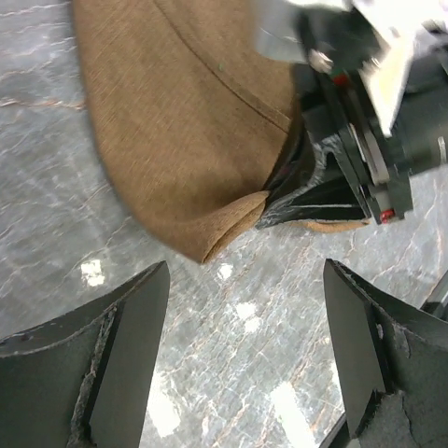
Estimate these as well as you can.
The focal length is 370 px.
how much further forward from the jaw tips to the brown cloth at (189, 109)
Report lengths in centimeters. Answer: The brown cloth at (189, 109): 13.8 centimeters.
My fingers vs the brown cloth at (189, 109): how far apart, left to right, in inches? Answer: From here, 1.5 inches to the left.
